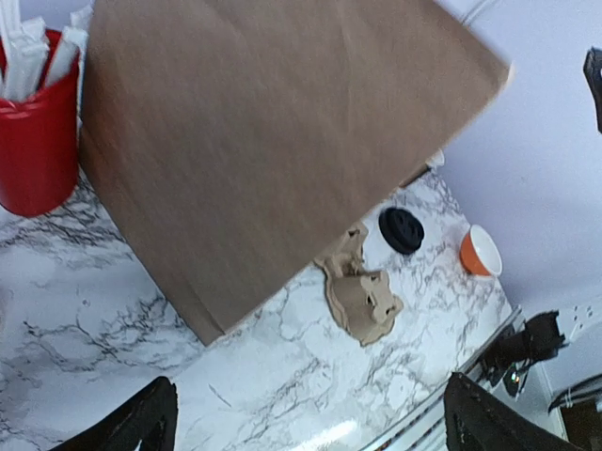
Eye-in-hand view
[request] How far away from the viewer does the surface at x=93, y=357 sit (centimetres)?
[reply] 22.1 cm
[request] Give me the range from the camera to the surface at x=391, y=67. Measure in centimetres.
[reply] 8.6 cm
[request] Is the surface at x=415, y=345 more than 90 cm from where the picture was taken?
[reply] nope
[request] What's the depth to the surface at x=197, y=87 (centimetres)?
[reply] 13.3 cm
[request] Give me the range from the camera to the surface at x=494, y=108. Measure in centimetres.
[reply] 70.0 cm
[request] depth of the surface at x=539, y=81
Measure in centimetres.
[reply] 58.7 cm
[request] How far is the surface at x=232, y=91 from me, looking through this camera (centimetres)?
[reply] 12.3 cm
